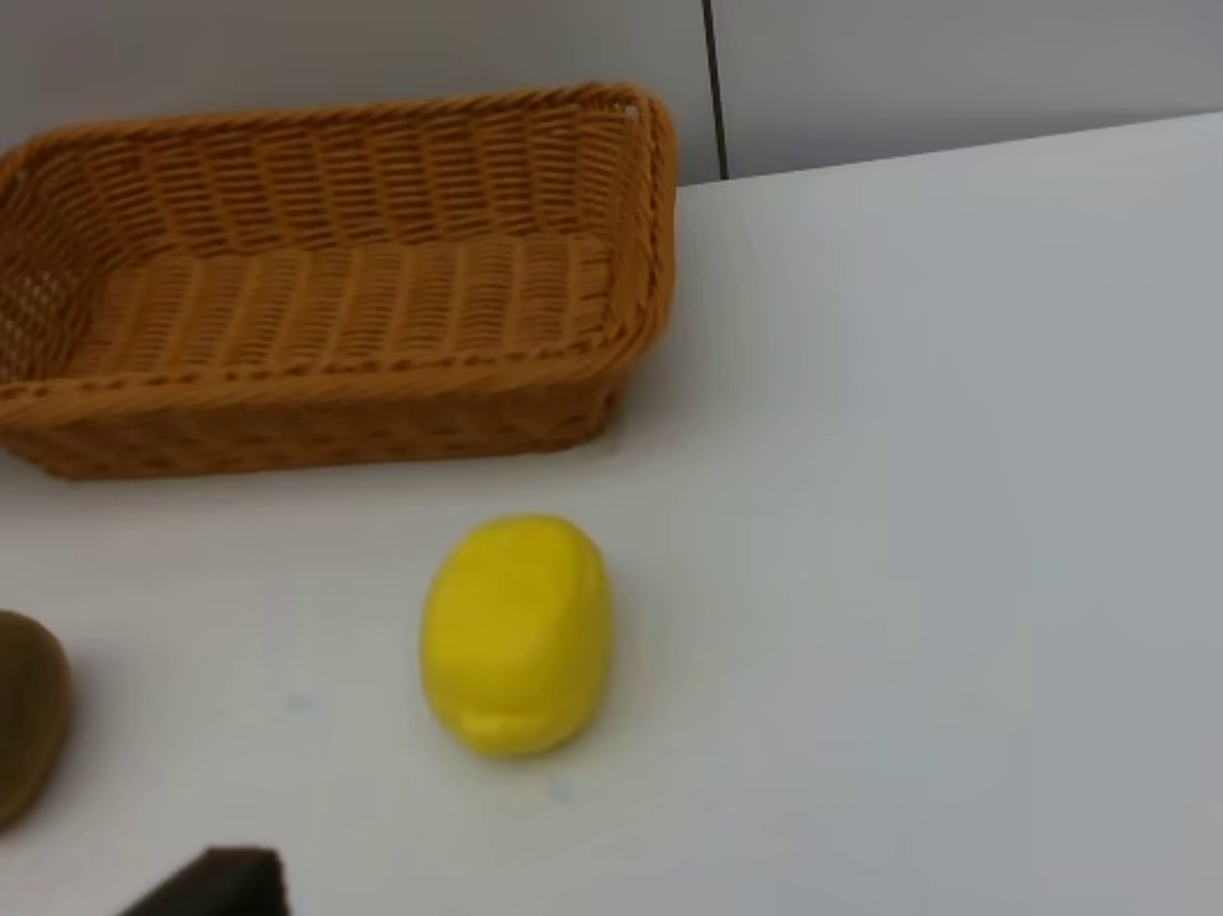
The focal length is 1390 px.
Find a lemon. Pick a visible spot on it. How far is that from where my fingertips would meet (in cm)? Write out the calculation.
Where the fingertips would meet: at (788, 910), depth ≈ 12.0 cm
Lemon: at (520, 633), depth ≈ 42.0 cm
Forward = object depth - fingertip depth = 42.0 - 12.0 = 30.0 cm
Right of the fingertips ≈ -6.9 cm
Down from the fingertips ≈ -0.7 cm
Distance = √(forward² + right² + down²) = √(30.0² + (-6.9)² + (-0.7)²) = 30.8 cm
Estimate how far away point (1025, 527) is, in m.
0.508
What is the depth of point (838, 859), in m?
0.422
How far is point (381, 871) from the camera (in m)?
0.432
